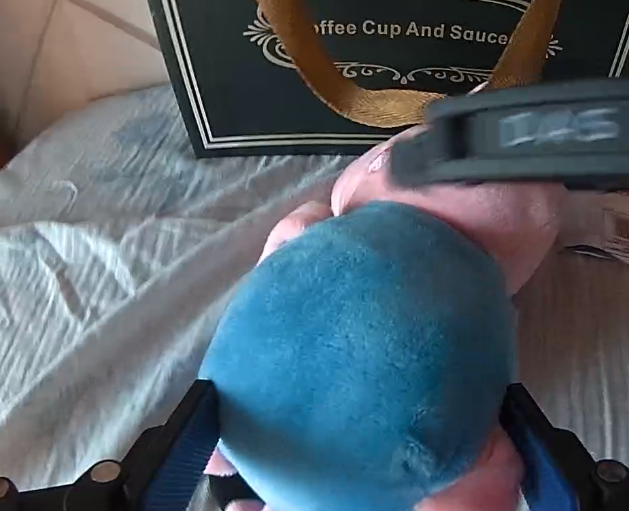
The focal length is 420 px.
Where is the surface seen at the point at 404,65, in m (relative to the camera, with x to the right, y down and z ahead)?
(0.045, -0.100, 0.199)

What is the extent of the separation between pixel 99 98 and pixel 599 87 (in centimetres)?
43.5

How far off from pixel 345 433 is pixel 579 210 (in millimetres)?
200

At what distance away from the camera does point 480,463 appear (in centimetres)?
7.7

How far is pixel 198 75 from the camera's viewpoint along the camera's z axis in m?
0.218

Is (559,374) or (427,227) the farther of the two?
(559,374)

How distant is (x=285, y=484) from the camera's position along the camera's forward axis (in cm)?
8.9

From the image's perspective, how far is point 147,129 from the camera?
0.305 metres

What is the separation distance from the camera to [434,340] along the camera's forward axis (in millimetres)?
90

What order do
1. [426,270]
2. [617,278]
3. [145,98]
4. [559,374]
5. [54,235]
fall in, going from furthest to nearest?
[145,98] → [54,235] → [617,278] → [559,374] → [426,270]

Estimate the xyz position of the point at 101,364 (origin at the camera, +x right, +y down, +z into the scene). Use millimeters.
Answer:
(-106, 52, 183)

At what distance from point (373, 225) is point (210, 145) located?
0.177m

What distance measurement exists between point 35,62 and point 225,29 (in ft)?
0.986

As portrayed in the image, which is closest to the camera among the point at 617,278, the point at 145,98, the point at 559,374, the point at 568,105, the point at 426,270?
the point at 568,105

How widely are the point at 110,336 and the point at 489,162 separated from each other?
18.6 cm

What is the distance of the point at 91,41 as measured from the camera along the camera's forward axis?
0.324m

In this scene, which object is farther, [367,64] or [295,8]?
[367,64]

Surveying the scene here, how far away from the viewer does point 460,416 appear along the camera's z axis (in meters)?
0.080

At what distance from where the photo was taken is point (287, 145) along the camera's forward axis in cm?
25.5

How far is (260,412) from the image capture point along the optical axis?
96mm

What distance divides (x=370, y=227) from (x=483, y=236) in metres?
0.040

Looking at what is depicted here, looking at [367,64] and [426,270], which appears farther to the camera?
[367,64]

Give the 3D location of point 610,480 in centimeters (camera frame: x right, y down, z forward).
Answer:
(5.8, 4.5, 5.9)
